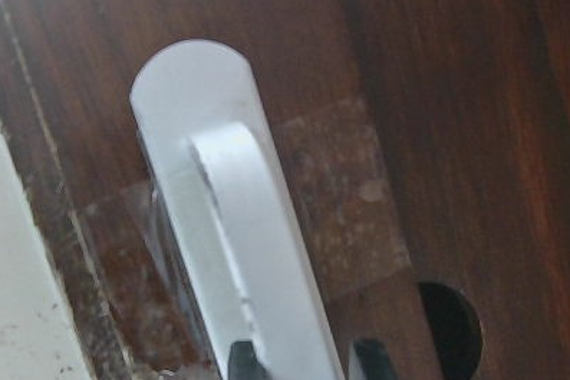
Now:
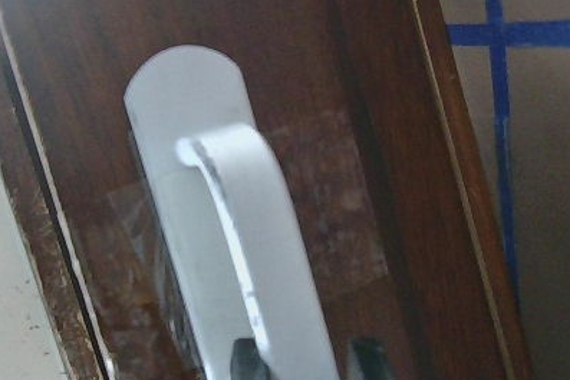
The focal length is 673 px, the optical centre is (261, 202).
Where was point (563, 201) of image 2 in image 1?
out of view
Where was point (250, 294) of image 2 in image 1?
moved
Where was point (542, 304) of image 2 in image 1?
out of view
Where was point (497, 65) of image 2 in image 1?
out of view
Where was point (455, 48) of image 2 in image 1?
out of view
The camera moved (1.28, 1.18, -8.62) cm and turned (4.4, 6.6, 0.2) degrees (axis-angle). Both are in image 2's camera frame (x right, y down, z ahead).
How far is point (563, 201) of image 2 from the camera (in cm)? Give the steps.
In image 1: out of view, so can't triangulate
Depth ~ 27.7 cm
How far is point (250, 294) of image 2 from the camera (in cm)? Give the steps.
In image 1: it moved, so can't triangulate
Depth ~ 13.2 cm
